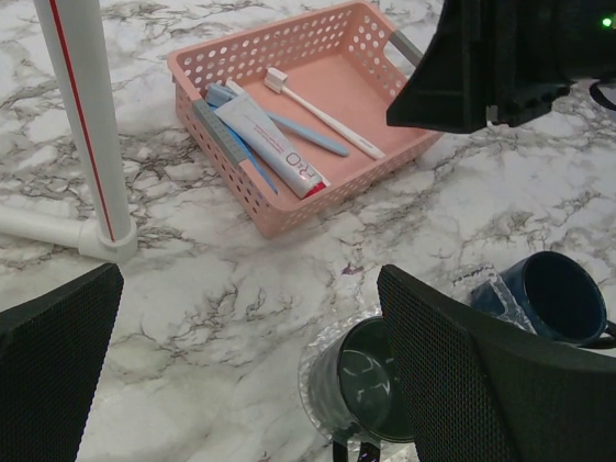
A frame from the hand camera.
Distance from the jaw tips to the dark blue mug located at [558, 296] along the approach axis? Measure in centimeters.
14.1 centimeters

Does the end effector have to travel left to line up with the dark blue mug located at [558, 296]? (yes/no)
No

